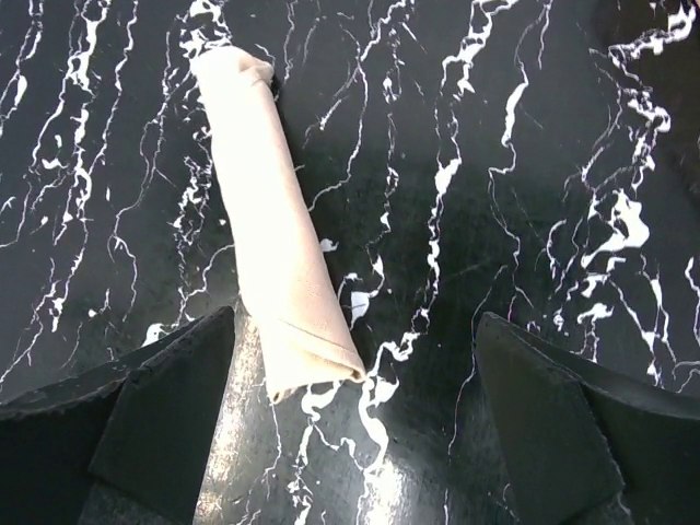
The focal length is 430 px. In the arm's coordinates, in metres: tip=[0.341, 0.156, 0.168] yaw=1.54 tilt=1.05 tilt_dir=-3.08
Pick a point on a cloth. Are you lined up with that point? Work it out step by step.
Cloth: at (288, 294)
Where the gripper would land if lowered straight down: (385, 333)
Gap right in the image ≈ -0.058 m
Gap up in the image ≈ 0.023 m
Image right, in the arm's axes = (cos(yaw), sin(yaw)) = (cos(1.54), sin(1.54)) = (0.031, 1.000)
Image up, in the arm's axes = (-sin(yaw), cos(yaw)) = (-1.000, 0.031)
Move = gap right × image right + gap up × image up = -0.058 × (0.031, 1.000) + 0.023 × (-1.000, 0.031) = (-0.025, -0.057) m
New position = tip + move = (0.341, 0.156) + (-0.025, -0.057) = (0.316, 0.099) m
Length of the move = √((-0.025)² + (-0.057)²) = 0.062 m
Lined up (within 0.02 m)? 0.062 ≥ 0.02, so no
